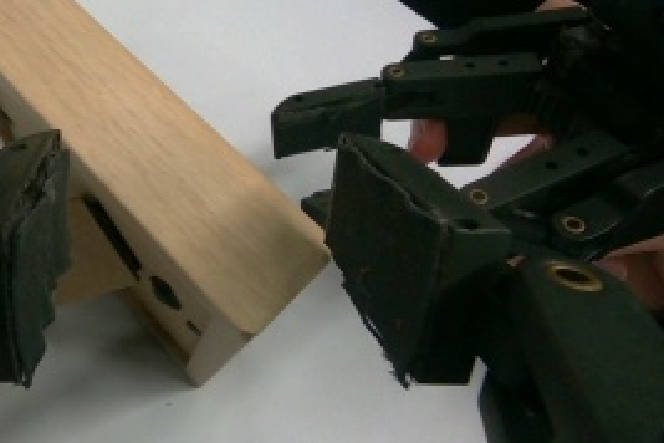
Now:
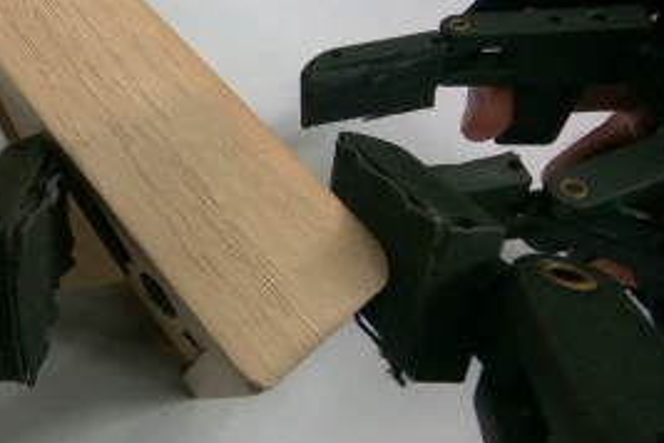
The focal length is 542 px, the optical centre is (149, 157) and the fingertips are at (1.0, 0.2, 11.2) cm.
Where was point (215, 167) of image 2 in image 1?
[206, 189]
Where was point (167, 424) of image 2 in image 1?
[172, 412]
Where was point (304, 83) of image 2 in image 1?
[274, 123]
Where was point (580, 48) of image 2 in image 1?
[491, 87]
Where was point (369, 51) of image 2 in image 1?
[326, 94]
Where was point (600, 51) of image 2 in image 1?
[507, 89]
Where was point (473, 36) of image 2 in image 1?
[407, 80]
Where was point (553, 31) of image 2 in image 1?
[468, 75]
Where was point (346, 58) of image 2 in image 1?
[308, 101]
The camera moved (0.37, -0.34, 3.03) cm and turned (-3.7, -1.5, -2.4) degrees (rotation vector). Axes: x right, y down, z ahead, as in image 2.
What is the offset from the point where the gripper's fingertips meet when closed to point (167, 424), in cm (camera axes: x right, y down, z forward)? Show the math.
Match in image 1: (172, 412)
Lens distortion: small
With the camera's turn undone = (172, 412) rotated by (3.7, 1.5, 2.4) degrees = (176, 372)
Shift in y = 372 - 424 = -52 px
Pixels from centre = 372 - 157 = 215 px
Depth = (focal length × move down - pixels from centre × move ahead) / shift = (542 × (-0.34) - 215 × 3.03) / (-52) = (-184.28 - 651.45) / (-52) = -835.73 / (-52) = 16.1 cm
Right of the camera = (x - centre x) × depth / focal length = (167 - 149) × 16.1 / 542 = 0.5 cm
Down from the camera = (y - centre y) × depth / focal length = (424 - 157) × 16.1 / 542 = 7.9 cm
From the fingertips = (right, down, depth) - fingertips = (0.5, 7.9, 16.1) - (1.0, 0.2, 11.2) = (-0.5, 7.7, 4.9) cm
Would closing now pinch that exact spot? no
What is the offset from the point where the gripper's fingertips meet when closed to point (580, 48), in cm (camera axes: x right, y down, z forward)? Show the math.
Match in image 1: (491, 87)
Lens distortion: small
With the camera's turn undone = (491, 87) rotated by (3.7, 1.5, 2.4) degrees = (518, 65)
Shift in x = 518 - 580 = -62 px
Pixels from centre = 518 - 149 = 369 px
Depth = (focal length × move right - pixels from centre × move ahead) / shift = (542 × 0.37 - 369 × 3.03) / (-62) = (200.54 - 1118.07) / (-62) = -917.53 / (-62) = 14.8 cm
Right of the camera = (x - centre x) × depth / focal length = (580 - 149) × 14.8 / 542 = 11.8 cm
Down from the camera = (y - centre y) × depth / focal length = (48 - 157) × 14.8 / 542 = -3.0 cm
From the fingertips = (right, down, depth) - fingertips = (11.8, -3.0, 14.8) - (1.0, 0.2, 11.2) = (10.8, -3.2, 3.6) cm
Would closing now pinch that exact spot? no
